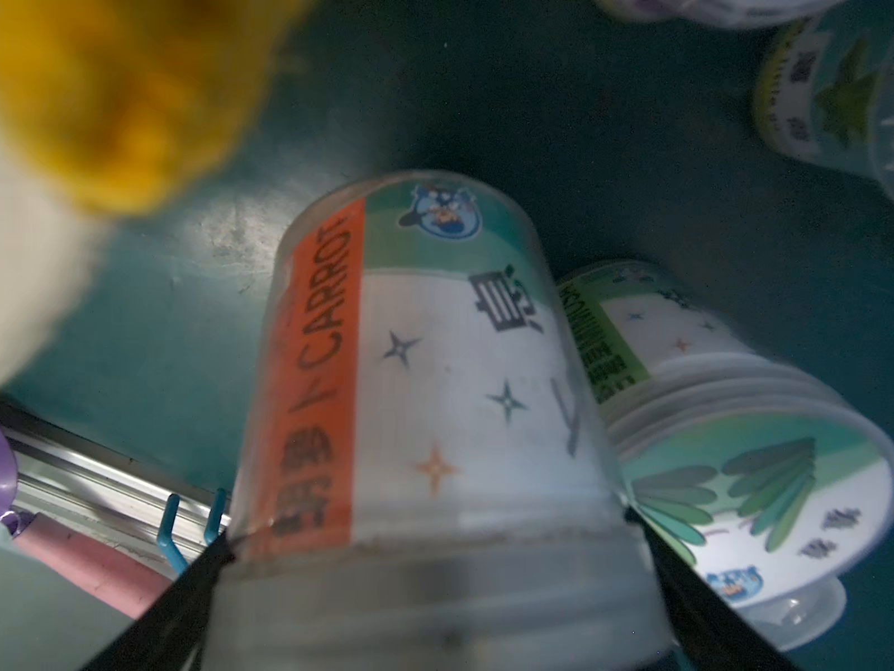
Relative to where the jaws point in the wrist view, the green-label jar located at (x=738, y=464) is 0.7 inches up.
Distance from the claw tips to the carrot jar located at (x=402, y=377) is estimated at 2.0 inches.
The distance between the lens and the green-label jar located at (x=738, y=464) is 3.6 inches.
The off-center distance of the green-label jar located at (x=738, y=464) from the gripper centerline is 2.9 inches to the right.
